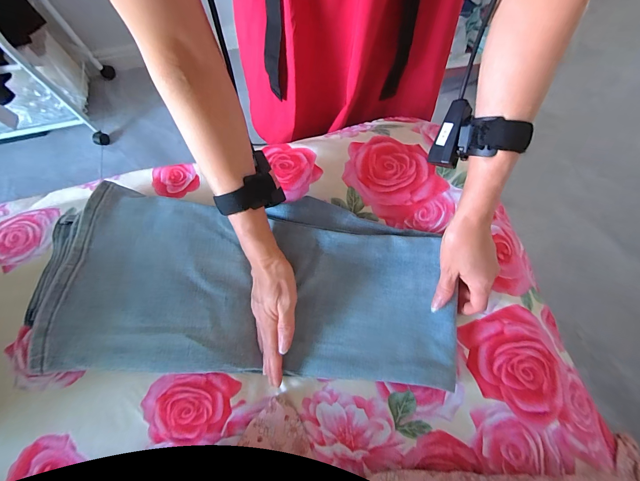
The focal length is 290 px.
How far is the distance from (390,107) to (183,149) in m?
0.85

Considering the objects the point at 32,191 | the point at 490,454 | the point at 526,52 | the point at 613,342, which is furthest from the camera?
the point at 32,191

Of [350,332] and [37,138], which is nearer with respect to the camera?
[350,332]

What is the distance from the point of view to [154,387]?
1.161ft

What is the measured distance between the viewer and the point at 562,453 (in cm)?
32.9

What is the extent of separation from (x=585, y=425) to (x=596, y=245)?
3.188 feet

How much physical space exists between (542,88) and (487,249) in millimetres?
153

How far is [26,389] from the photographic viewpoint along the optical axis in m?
0.35

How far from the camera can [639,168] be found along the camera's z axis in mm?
1164

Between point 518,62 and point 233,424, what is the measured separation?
18.78 inches

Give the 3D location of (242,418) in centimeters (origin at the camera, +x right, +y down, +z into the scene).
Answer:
(-9.4, 21.5, 34.9)

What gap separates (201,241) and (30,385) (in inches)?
10.40

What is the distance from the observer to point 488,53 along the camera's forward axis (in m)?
0.27

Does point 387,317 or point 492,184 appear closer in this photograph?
point 492,184

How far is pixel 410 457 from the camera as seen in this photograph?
1.078ft

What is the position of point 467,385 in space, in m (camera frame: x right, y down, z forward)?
(0.179, 0.175, 0.349)

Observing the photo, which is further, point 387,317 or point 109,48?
point 109,48

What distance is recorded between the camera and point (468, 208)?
0.30 metres

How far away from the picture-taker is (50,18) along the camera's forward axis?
92.1 cm

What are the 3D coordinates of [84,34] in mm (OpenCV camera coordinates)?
(-824, -722, 1010)

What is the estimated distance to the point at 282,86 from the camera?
1.561 ft

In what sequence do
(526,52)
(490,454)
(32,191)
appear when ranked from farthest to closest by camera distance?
(32,191) → (490,454) → (526,52)

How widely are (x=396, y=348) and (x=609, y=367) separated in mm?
900
